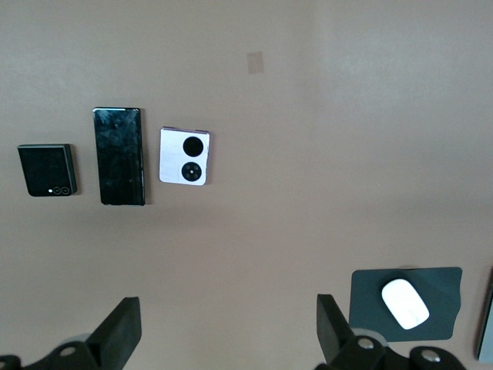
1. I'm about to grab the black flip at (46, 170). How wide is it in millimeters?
79 millimeters.
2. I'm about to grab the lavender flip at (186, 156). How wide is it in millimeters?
76 millimeters.
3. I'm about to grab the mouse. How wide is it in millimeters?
60 millimeters.
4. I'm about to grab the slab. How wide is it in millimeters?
73 millimeters.
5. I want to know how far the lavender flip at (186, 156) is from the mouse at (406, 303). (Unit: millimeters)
469 millimeters.
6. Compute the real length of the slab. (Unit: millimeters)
154 millimeters.
